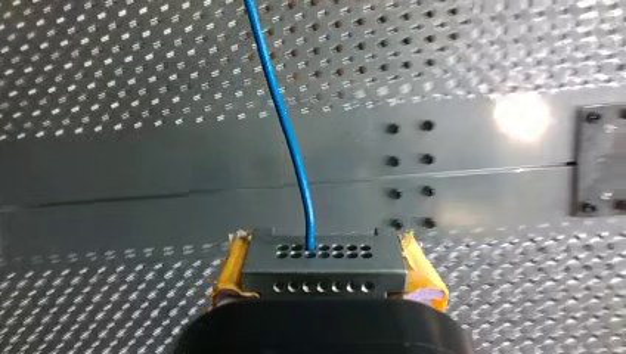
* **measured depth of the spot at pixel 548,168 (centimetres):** 40
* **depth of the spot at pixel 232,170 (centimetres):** 42
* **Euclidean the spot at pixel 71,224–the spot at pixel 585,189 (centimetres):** 49
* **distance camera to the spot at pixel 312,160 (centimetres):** 42
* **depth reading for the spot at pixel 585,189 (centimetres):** 40
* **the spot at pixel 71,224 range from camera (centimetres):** 45
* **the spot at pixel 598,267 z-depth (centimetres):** 41
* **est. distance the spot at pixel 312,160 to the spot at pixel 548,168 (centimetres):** 21
